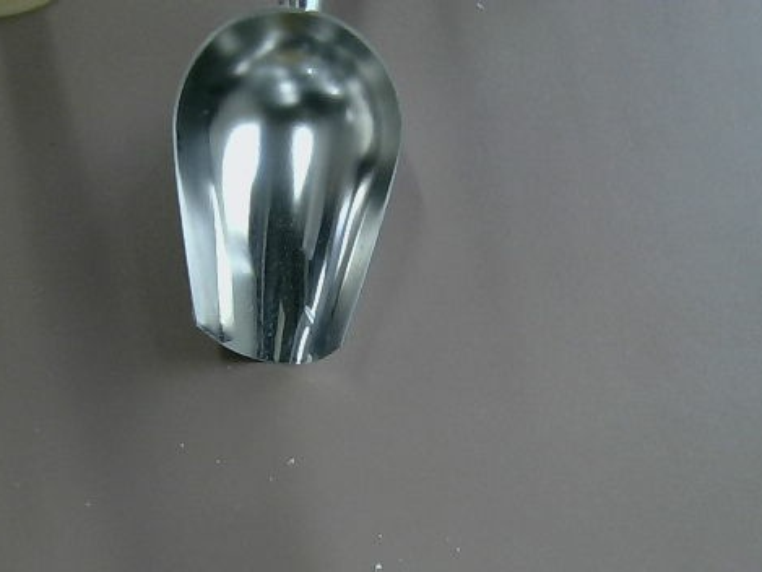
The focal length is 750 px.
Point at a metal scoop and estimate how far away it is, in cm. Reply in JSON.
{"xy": [285, 181], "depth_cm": 32.7}
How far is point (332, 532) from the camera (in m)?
0.353
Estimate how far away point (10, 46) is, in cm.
36.1
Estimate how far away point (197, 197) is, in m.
0.322
